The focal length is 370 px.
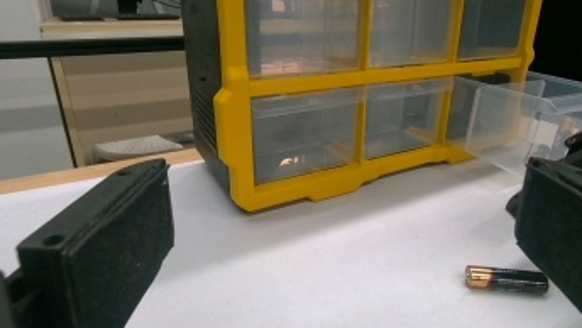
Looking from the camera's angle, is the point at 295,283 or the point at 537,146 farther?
the point at 537,146

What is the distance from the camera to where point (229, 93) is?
275mm

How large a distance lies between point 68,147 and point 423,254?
4.330ft

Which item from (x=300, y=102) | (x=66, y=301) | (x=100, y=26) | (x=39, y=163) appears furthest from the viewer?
(x=39, y=163)

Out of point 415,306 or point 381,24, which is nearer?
point 415,306

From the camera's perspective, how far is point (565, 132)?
352mm

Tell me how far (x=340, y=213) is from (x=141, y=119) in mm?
1141

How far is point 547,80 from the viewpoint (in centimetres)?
40.9

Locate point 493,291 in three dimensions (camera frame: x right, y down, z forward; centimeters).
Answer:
(13.5, 8.5, 24.2)

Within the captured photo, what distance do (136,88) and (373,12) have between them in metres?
1.12

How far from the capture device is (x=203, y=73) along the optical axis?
1.087 ft

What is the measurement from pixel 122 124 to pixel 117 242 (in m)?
1.34

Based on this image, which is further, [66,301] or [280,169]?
[280,169]

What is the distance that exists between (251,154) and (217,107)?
0.05m

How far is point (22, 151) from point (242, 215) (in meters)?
1.22

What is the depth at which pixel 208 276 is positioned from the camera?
10.30 inches

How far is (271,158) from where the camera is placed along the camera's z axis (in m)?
0.33

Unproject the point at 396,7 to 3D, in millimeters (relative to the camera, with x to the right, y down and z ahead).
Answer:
(99, -147, 336)

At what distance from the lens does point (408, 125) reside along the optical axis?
40.0 cm

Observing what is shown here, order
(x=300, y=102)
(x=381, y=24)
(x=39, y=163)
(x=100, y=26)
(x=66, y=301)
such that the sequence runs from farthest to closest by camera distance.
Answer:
(x=39, y=163), (x=100, y=26), (x=381, y=24), (x=300, y=102), (x=66, y=301)

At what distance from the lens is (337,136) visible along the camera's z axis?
356mm

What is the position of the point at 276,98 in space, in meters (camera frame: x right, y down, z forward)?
(-0.012, -0.054, 0.303)

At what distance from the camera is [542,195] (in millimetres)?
80
